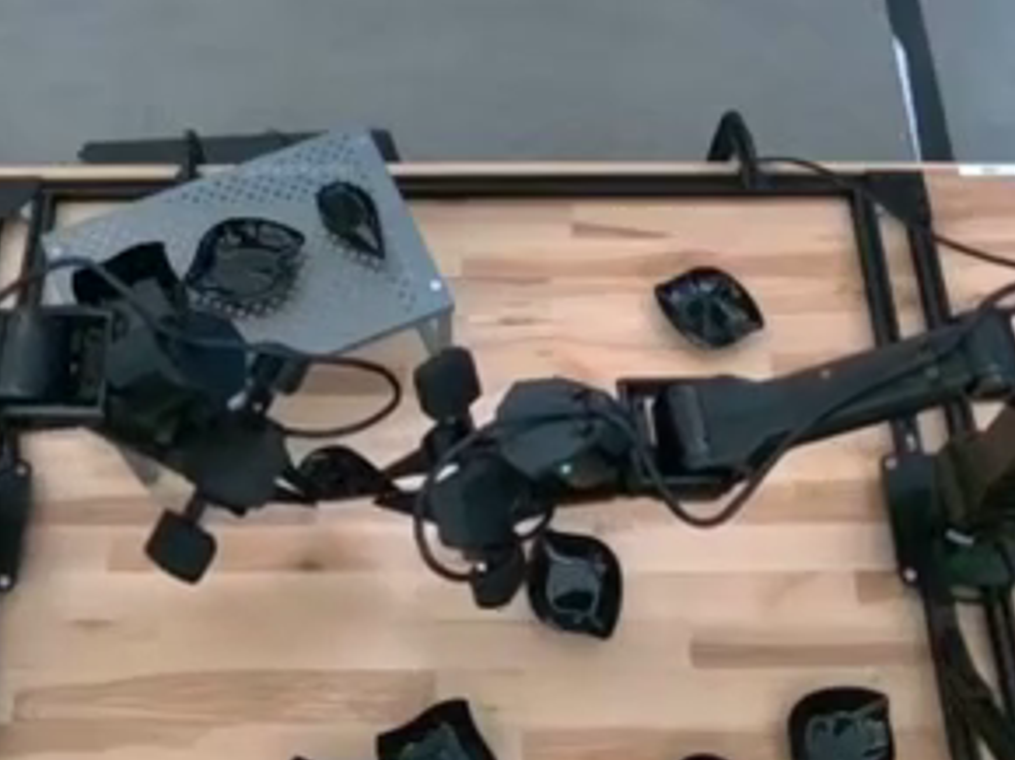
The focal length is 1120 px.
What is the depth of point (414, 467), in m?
0.823
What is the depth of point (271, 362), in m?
0.823
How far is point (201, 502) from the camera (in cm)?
81.7
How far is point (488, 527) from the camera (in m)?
0.752
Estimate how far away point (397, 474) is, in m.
0.835
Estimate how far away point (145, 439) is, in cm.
76.4
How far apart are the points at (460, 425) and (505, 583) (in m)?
0.119
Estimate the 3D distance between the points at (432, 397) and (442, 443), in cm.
3.9
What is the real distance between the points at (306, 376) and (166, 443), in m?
0.112
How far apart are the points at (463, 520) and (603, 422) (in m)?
0.121
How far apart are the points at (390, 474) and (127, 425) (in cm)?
19.8
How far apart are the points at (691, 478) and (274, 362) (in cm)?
30.9
